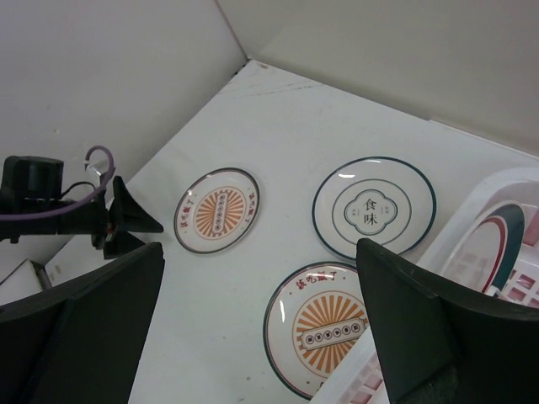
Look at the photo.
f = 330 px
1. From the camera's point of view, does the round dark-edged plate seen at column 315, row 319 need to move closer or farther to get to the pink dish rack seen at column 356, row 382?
closer
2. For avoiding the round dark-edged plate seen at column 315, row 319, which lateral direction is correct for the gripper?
left
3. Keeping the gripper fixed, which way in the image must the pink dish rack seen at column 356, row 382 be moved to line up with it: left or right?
left
